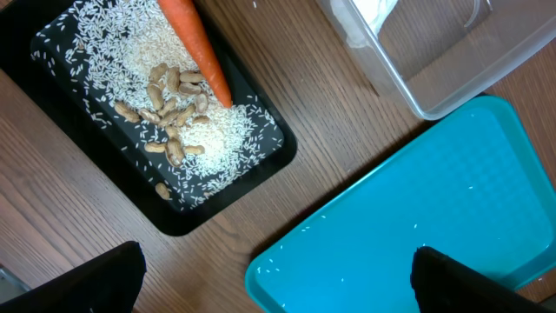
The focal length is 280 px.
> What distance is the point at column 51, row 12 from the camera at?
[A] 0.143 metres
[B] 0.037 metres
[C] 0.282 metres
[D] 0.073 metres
[C] 0.282 metres
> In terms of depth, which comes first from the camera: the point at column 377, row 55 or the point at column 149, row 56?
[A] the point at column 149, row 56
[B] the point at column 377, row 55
[B] the point at column 377, row 55
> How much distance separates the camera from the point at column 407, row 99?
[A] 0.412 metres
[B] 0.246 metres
[B] 0.246 metres
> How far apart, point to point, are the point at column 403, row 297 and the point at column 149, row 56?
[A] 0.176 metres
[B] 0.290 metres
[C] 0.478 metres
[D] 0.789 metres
[C] 0.478 metres
